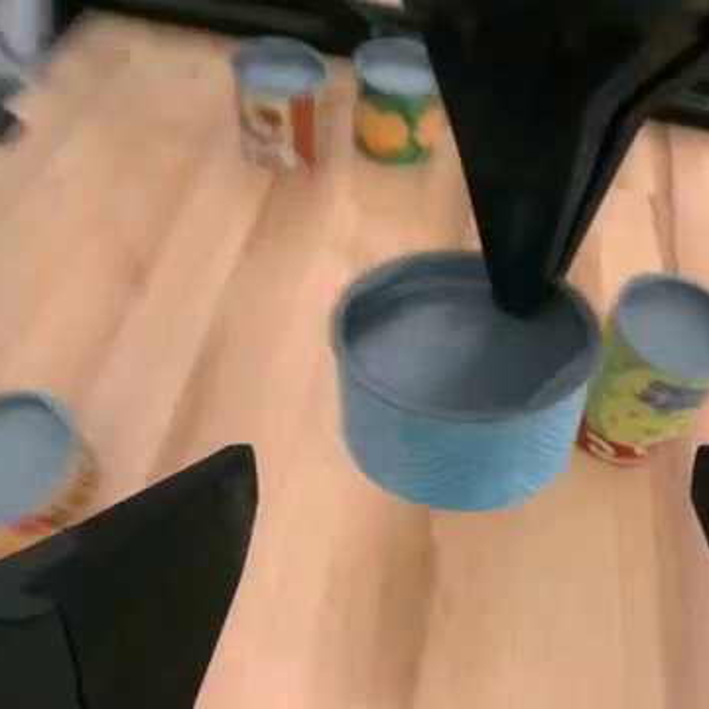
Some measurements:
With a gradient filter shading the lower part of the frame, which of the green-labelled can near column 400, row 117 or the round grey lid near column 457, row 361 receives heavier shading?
the round grey lid
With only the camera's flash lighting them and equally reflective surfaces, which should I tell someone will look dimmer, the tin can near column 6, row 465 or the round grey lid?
the tin can
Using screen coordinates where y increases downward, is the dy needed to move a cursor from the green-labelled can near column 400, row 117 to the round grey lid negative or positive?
positive
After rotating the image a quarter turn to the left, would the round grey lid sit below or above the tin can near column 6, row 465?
above
